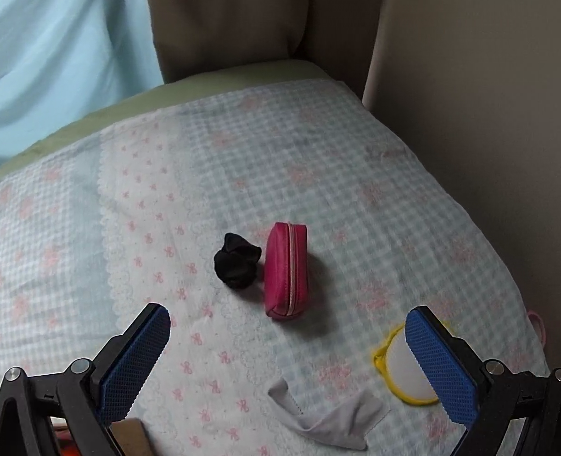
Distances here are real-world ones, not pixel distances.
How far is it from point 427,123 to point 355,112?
22.4cm

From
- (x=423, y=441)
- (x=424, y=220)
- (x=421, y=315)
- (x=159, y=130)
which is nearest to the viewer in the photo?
(x=421, y=315)

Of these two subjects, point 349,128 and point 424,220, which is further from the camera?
point 349,128

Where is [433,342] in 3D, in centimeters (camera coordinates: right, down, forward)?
(5.4, 4.1, 8.5)

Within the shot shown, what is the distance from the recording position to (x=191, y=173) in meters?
0.435

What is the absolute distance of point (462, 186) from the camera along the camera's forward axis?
0.552 m

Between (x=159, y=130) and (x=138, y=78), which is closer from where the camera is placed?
(x=159, y=130)

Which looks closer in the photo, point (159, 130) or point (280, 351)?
point (280, 351)

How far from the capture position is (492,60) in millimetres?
346

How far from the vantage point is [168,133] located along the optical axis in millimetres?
480

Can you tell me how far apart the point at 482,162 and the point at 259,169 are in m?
0.463

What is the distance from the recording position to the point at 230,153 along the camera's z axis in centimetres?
45.7

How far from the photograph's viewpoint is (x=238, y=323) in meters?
0.323

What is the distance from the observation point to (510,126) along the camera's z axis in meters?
0.375

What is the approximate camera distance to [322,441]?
229mm

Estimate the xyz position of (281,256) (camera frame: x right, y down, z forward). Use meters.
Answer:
(0.001, 0.030, 0.294)

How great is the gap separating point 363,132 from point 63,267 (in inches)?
22.31

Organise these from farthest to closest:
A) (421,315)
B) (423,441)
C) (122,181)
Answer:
(122,181), (423,441), (421,315)

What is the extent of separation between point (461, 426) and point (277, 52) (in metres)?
0.842

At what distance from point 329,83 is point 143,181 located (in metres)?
0.439

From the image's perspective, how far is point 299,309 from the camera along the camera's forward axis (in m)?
0.287

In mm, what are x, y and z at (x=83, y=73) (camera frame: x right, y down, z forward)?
(-606, -469, 610)

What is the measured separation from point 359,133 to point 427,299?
31.6cm
